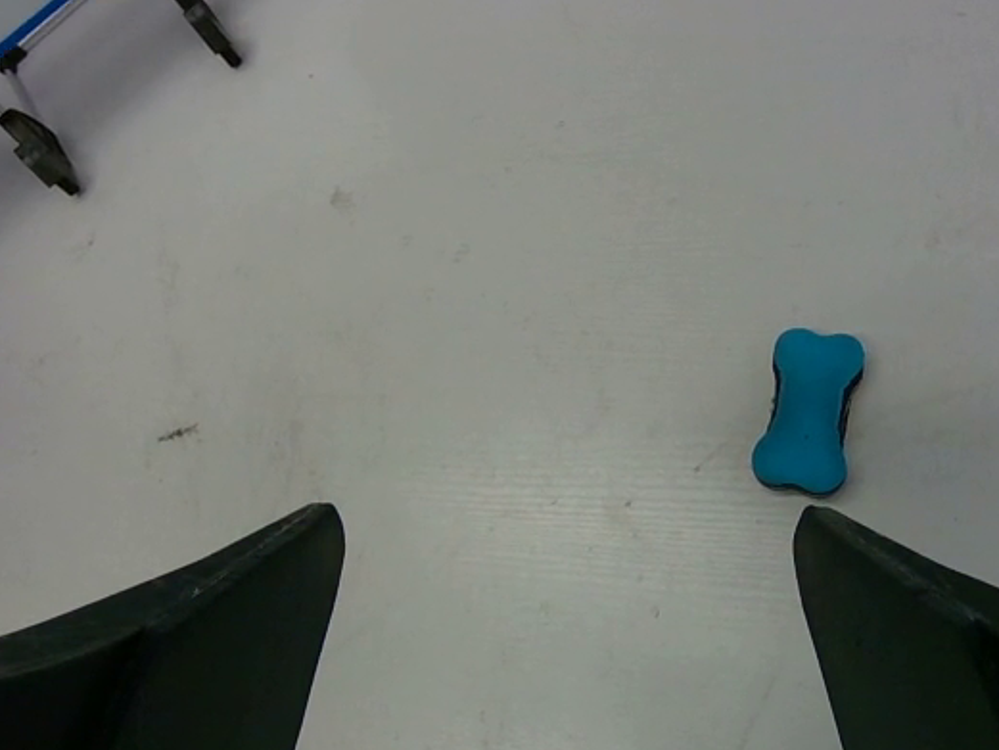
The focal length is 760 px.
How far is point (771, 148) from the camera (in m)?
0.381
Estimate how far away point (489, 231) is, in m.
0.416
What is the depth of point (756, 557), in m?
0.332
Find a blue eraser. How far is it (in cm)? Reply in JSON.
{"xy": [798, 451], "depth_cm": 31.8}
